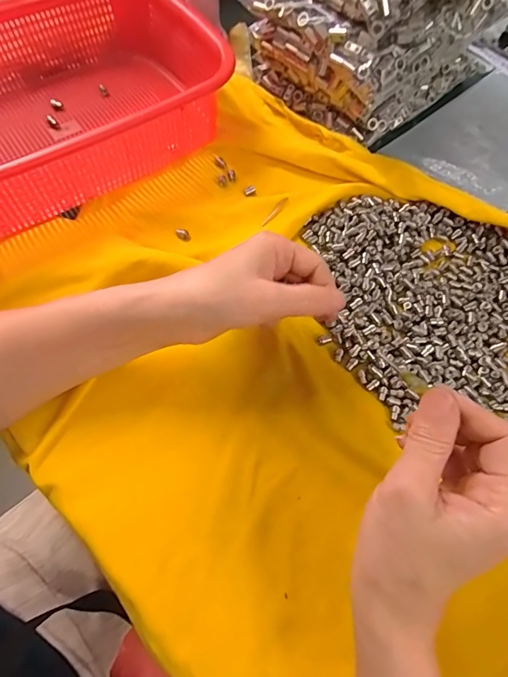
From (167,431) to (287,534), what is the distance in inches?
3.99

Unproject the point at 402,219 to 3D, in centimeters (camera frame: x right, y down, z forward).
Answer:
(13.0, -10.5, 35.5)

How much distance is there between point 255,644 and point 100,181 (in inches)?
13.93

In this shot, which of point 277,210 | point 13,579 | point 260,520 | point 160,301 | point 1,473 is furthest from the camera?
point 1,473

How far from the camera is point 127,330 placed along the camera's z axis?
0.243m

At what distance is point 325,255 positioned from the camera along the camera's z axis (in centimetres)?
34.2

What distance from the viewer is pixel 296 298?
24.2 centimetres

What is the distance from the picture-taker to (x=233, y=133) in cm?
39.4

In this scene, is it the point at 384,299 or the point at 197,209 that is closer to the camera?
the point at 384,299

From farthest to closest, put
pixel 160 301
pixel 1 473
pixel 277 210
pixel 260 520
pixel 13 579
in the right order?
pixel 1 473, pixel 13 579, pixel 277 210, pixel 260 520, pixel 160 301

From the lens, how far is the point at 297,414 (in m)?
0.288

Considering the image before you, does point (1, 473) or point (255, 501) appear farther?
point (1, 473)

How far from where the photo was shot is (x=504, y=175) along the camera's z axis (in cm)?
39.1

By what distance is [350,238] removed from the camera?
34.4cm

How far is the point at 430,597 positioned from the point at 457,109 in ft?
1.483

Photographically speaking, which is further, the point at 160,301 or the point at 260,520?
the point at 260,520

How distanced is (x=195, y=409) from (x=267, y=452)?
5.7 centimetres

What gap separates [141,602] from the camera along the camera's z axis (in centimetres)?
24.0

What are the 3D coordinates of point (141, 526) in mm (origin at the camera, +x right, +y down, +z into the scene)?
(-69, 115, 259)

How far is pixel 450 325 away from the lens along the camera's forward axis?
1.027ft

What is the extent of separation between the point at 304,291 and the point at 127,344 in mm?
111

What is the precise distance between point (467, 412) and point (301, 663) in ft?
0.539

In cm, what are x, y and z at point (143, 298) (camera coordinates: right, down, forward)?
(-6.2, -2.3, 23.4)
